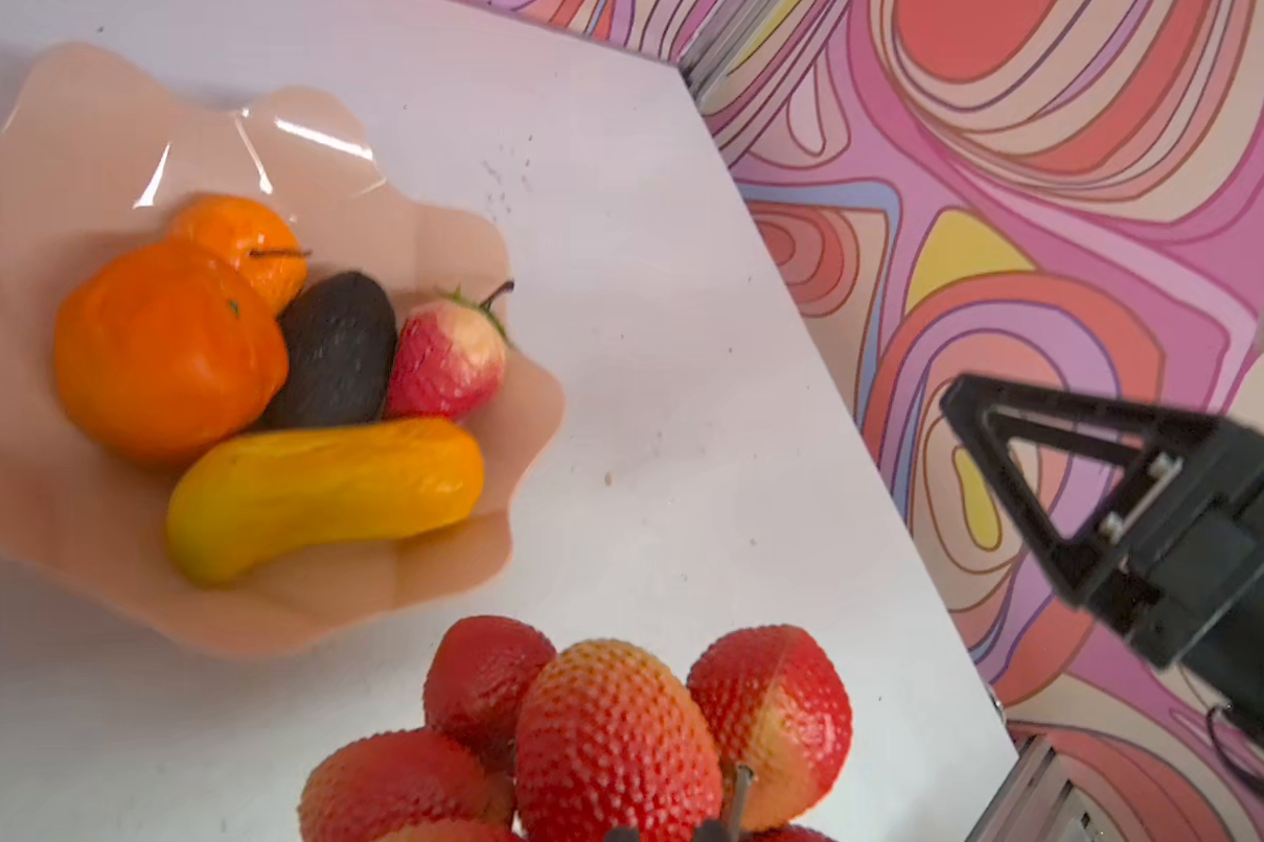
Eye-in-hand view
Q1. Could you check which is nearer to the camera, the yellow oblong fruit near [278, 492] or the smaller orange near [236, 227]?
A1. the yellow oblong fruit

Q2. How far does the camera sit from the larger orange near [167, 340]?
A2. 253 mm

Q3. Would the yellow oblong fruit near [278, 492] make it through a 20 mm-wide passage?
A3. no

